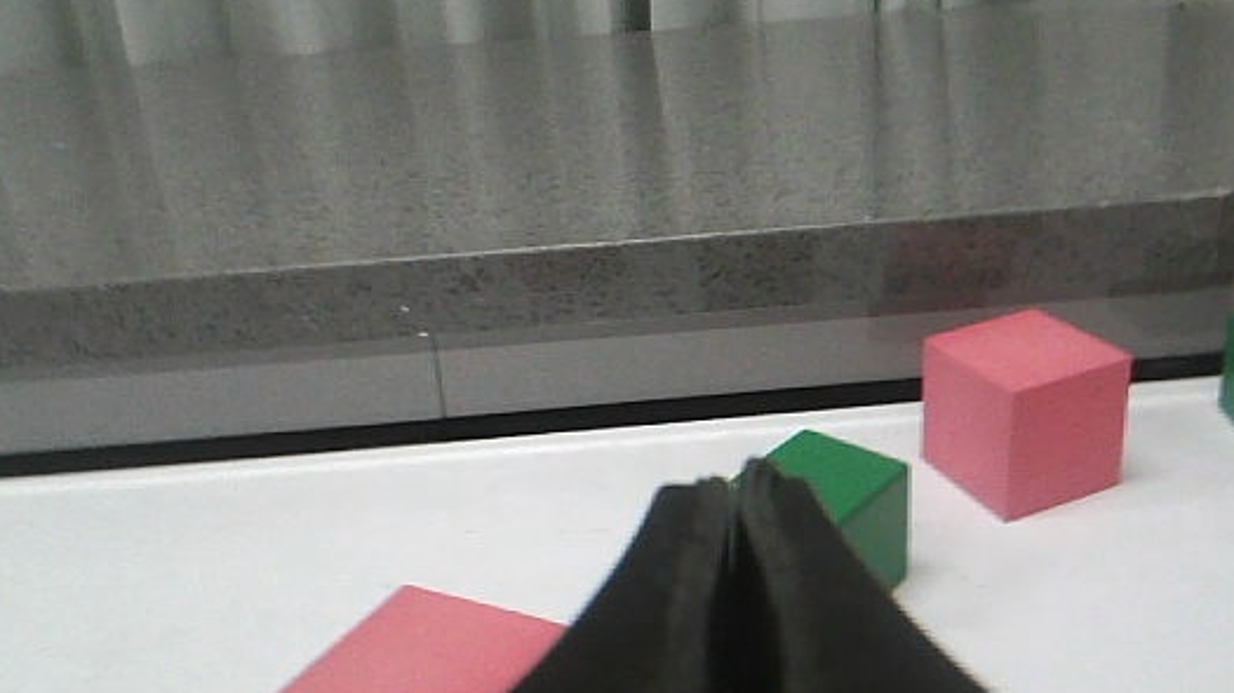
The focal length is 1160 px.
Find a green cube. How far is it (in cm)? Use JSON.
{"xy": [852, 499], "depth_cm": 39.6}
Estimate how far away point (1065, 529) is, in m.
0.454
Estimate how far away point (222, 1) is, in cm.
102.7
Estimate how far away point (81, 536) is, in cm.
47.8
